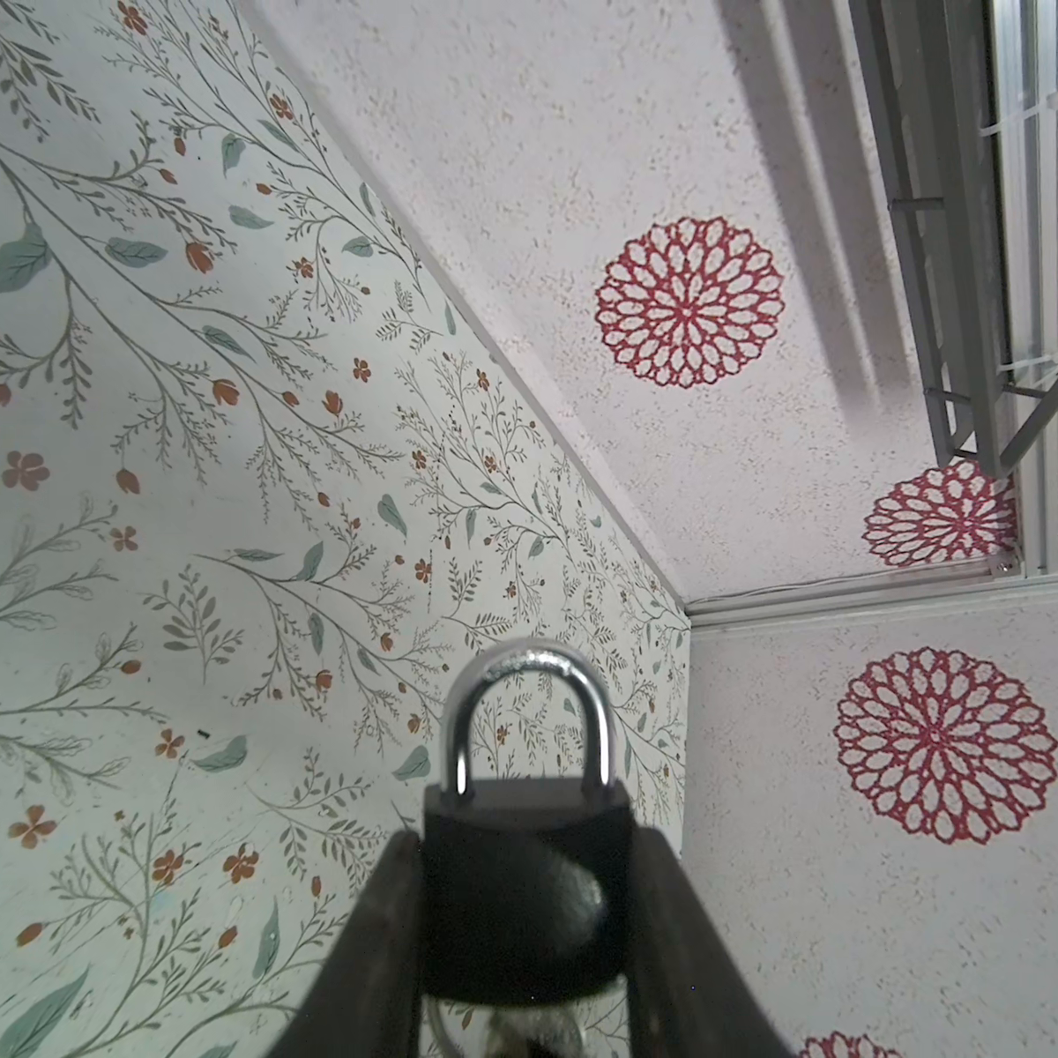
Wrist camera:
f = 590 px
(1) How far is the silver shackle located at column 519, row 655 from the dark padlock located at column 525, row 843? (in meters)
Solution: roughly 0.025 m
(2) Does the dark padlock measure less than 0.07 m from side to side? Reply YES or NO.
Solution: YES
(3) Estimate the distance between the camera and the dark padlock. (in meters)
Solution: roughly 0.085 m
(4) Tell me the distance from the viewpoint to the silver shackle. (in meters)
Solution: roughly 0.092 m
